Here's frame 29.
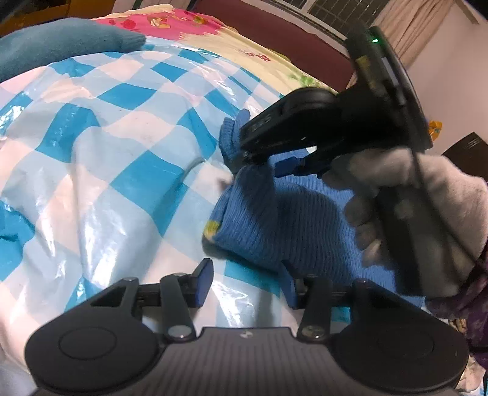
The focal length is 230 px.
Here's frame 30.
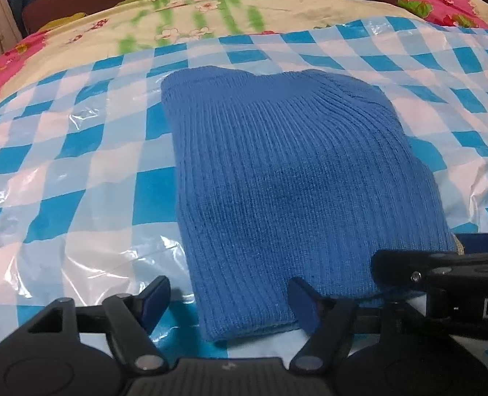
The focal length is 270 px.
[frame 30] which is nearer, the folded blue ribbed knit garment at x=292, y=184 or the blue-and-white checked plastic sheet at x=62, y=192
the folded blue ribbed knit garment
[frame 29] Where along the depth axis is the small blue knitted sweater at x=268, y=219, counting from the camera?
17.2 cm
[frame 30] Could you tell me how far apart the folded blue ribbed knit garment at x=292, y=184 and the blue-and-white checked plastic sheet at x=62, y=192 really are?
20.9 cm
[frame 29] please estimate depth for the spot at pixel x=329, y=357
4.9 cm
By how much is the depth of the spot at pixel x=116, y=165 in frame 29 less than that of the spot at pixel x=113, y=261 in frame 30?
2.4 cm
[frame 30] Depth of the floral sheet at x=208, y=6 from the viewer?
45.5 cm
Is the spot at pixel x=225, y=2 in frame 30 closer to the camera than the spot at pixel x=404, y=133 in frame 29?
no
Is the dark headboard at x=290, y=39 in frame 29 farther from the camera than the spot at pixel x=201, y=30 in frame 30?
yes
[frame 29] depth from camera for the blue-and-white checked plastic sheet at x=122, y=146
16.0 cm
